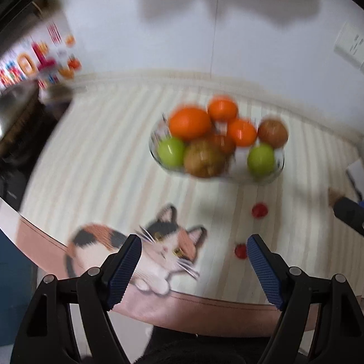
[request] Estimate the camera's range to the spot at pixel (71, 222). Tell me briefly.
[reply] Estimated at 309 millimetres.
[request] If I'm looking through this camera, how far away is the spot at pixel (70, 275)? Tell me briefly.
[reply] Close to 264 millimetres.
[request] What's the distance to the spot at pixel (107, 128) from the camera position? Tell me briefly.
[reply] Around 396 millimetres.
[request] depth of the spot at pixel (326, 188)
Tell me briefly.
[reply] 309 millimetres from the camera.
[request] Could you work out the distance between the spot at pixel (202, 215) and the spot at pixel (107, 128)? Tell me briefly.
[reply] Roughly 315 millimetres in a straight line.
[request] I want to know how far the spot at pixel (210, 331) is from the camera. Tell me briefly.
[reply] It's about 218 millimetres away.
[request] Work out how far the spot at pixel (252, 171) is from the camera's viewpoint. Tell me briefly.
[reply] Looks like 309 millimetres.
